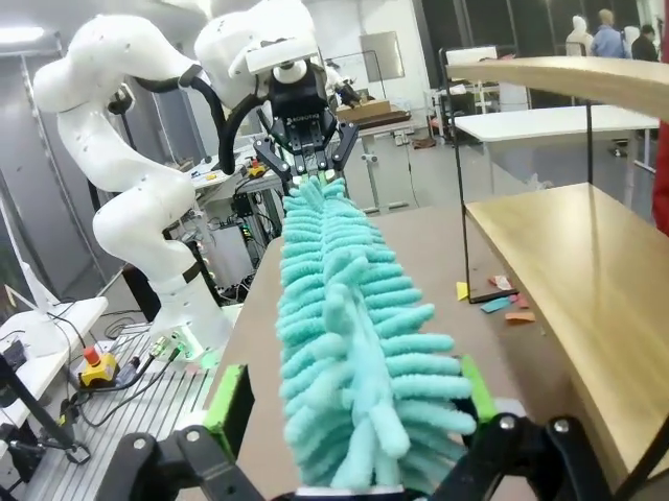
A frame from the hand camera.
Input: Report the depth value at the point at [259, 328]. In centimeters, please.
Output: About 61.5cm.
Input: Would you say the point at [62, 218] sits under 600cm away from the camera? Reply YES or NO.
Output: YES
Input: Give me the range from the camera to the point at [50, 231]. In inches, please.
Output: Maybe 104.7in.
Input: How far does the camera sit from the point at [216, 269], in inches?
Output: Its depth is about 97.7in.
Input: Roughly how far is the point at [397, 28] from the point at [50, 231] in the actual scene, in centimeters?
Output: It comes to 566.9cm.
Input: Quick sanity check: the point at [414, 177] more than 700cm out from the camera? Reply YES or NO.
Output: NO
